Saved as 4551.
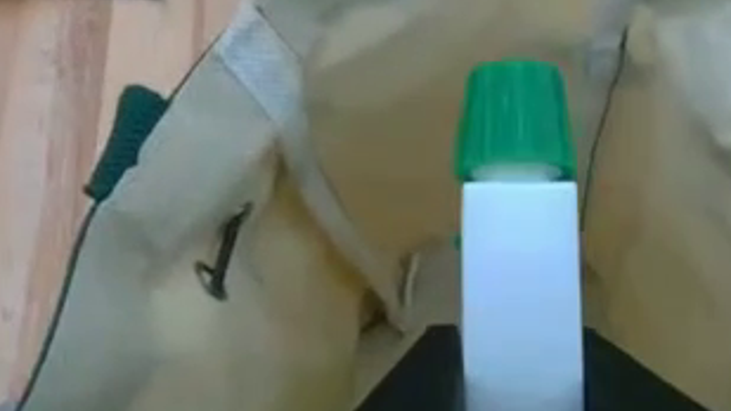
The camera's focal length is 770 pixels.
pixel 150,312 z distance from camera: 14.7 cm
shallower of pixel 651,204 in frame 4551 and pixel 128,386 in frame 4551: Pixel 128,386 in frame 4551
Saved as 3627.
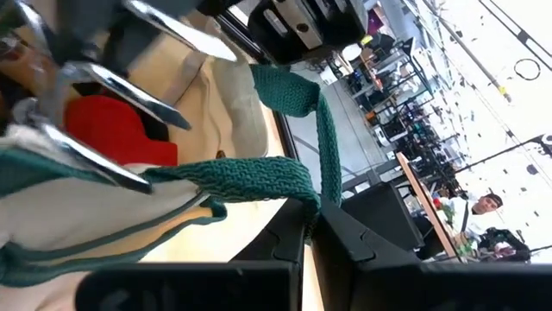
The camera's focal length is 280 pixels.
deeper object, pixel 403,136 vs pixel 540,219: Pixel 403,136
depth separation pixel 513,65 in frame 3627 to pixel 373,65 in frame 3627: 167.8 cm
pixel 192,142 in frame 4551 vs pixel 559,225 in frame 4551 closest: Pixel 559,225 in frame 4551
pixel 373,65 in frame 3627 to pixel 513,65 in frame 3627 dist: 214.4 cm
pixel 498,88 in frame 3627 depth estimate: 378.7 cm
